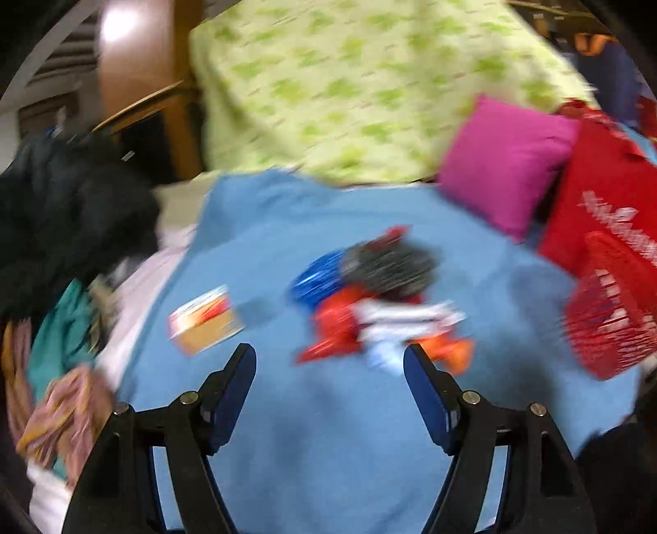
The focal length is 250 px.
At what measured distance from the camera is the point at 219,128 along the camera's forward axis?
2.574 ft

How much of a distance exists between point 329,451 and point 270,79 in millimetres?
1038

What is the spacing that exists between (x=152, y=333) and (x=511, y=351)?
49.8cm

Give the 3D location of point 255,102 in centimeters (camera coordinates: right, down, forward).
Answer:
(-24.1, -61.6, 67.7)

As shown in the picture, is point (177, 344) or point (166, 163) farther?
point (166, 163)

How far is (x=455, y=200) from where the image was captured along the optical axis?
605mm

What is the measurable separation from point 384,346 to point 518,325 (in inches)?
8.06

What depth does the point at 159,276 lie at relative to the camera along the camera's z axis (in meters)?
0.42

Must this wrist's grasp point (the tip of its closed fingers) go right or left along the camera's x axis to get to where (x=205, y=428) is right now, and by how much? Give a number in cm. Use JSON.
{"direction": "left", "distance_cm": 3.8}

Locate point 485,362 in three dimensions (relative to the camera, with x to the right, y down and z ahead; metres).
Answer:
(0.186, 0.094, 0.235)

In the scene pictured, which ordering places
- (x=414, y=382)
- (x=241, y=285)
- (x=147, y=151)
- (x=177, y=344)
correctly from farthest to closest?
(x=147, y=151) → (x=241, y=285) → (x=177, y=344) → (x=414, y=382)

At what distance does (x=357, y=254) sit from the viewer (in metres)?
0.30

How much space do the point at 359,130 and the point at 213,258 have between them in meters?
0.69

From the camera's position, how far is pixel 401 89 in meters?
0.71

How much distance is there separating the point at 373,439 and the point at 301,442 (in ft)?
0.22

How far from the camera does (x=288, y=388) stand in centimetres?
24.3

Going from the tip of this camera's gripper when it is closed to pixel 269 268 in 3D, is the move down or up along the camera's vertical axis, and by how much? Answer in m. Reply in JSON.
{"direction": "up", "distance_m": 0.055}

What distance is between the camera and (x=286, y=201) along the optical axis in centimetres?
57.2

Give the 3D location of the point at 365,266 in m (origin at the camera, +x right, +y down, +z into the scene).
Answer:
(0.047, -0.016, 0.284)

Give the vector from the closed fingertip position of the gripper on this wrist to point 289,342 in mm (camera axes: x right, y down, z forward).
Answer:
(-42, 38, 160)

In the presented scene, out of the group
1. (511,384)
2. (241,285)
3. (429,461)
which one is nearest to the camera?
(429,461)

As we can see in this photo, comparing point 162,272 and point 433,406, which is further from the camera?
point 162,272

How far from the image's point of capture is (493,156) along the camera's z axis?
0.43m

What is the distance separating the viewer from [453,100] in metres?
0.59

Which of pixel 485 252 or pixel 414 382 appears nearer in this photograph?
pixel 414 382

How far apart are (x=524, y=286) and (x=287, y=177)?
58.3 cm

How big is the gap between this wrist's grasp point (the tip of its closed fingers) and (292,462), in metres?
0.14
